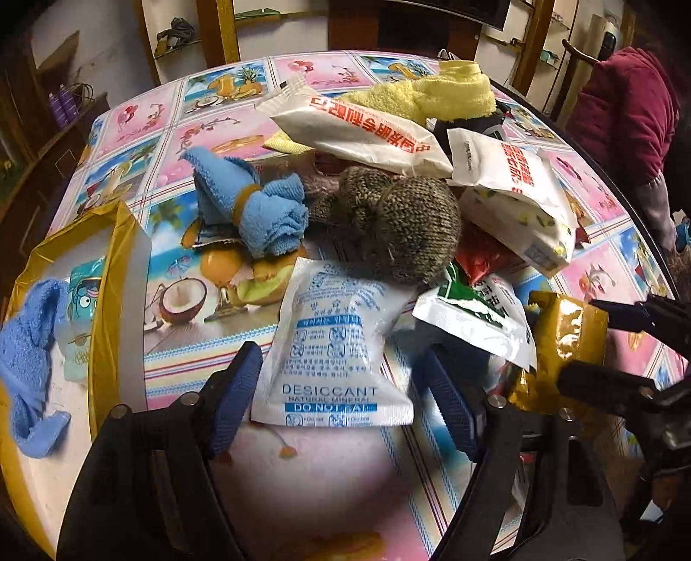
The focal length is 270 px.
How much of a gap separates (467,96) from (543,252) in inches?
4.62

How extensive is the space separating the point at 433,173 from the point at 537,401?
0.135 meters

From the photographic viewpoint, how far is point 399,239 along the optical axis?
9.9 centimetres

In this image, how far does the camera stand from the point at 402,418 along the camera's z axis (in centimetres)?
9.5

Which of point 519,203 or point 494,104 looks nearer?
point 519,203

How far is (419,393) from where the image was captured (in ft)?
0.373

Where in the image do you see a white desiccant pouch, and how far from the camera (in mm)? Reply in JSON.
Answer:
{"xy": [333, 358], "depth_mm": 102}

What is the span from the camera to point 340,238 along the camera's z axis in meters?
0.154

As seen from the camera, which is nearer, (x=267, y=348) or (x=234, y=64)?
(x=267, y=348)

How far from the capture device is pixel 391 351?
0.124 m

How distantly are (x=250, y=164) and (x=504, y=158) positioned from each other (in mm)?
144

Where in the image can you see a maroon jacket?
[626, 99]

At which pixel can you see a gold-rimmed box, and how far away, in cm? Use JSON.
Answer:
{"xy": [121, 268], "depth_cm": 10.6}

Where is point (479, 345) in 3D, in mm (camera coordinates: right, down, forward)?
(52, 24, 91)

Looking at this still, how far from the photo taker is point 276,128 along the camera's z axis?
0.221 metres

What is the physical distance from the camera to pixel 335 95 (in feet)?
0.880

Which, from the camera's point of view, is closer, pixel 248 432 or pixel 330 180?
pixel 248 432

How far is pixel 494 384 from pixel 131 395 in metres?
0.186

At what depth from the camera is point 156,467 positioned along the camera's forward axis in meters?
0.086

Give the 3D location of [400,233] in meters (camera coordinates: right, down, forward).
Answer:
(0.022, -0.019, 0.099)

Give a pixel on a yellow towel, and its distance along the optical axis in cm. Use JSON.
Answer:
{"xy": [432, 95], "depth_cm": 14.5}

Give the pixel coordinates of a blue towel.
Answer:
[26, 358]
